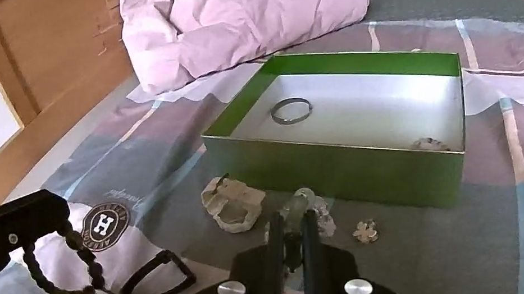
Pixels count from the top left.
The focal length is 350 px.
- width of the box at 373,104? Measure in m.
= 0.298
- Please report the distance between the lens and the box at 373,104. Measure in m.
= 0.477
